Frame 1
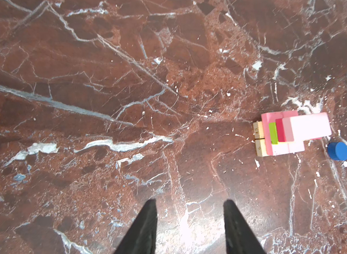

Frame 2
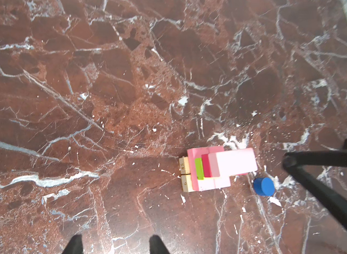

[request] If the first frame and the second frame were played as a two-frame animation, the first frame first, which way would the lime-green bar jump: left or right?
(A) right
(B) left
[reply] B
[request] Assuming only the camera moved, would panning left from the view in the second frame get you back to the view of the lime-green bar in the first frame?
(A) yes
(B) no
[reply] A
